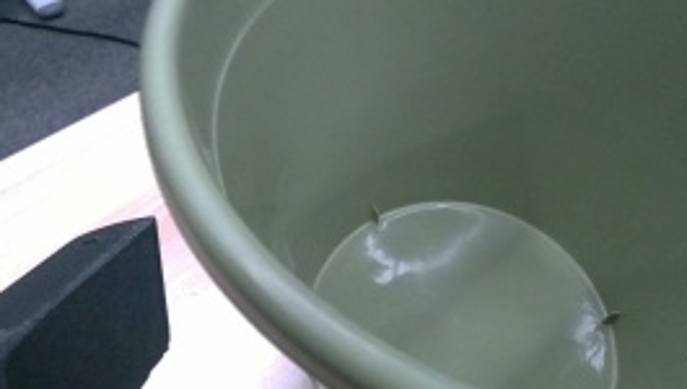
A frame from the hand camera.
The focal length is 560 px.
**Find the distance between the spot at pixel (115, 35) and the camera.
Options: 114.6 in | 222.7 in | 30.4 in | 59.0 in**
59.0 in

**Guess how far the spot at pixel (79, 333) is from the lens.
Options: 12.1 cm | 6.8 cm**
6.8 cm

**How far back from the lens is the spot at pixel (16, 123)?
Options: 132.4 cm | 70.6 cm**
132.4 cm

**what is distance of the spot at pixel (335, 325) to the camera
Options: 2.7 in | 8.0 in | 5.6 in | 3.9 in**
3.9 in

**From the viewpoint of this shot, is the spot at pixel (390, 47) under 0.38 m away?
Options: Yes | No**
Yes

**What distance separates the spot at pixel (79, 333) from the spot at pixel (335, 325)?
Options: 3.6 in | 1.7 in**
1.7 in

